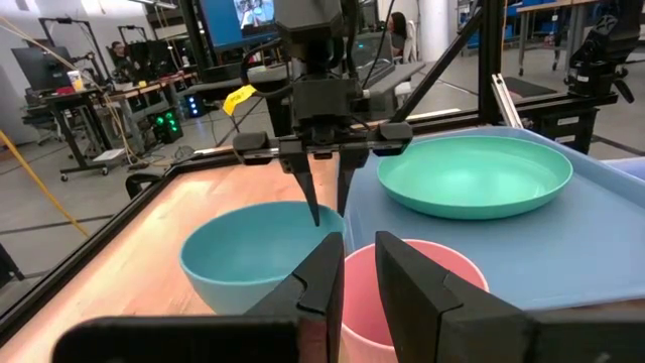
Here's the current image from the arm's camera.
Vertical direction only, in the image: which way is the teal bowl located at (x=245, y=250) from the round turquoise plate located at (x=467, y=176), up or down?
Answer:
down
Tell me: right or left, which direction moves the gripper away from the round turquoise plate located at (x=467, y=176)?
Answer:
left
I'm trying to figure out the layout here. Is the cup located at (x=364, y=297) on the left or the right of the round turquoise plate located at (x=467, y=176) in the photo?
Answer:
left
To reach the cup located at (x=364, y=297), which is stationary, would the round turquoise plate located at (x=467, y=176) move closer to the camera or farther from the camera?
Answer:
closer
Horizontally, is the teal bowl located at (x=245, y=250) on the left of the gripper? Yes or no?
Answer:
yes
